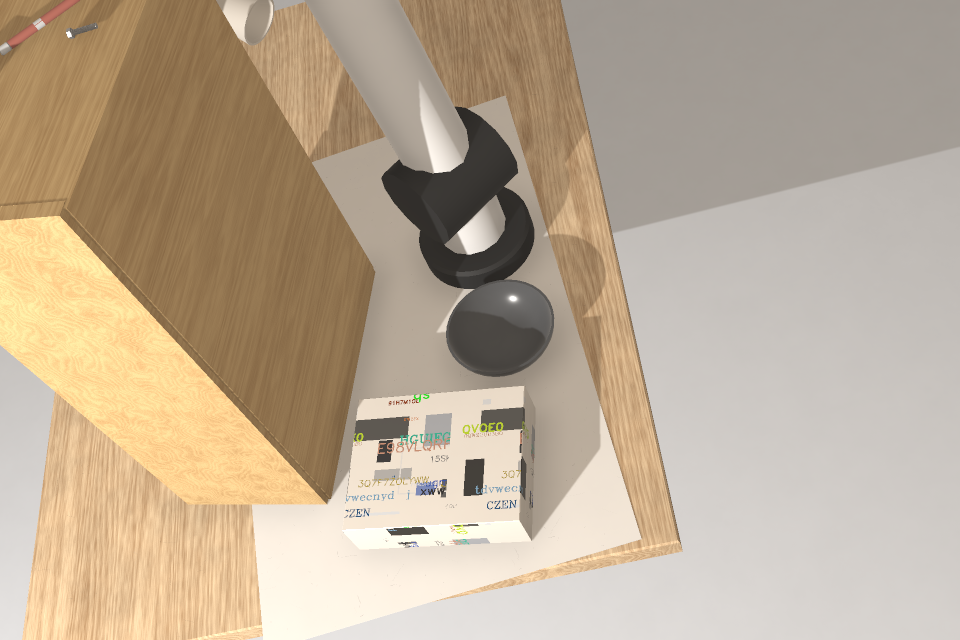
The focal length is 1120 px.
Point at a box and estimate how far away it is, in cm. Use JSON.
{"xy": [442, 469], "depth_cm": 117.7}
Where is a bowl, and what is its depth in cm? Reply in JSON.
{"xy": [500, 328], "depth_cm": 131.6}
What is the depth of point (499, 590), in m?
1.867
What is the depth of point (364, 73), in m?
1.135
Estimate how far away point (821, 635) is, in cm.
169.4
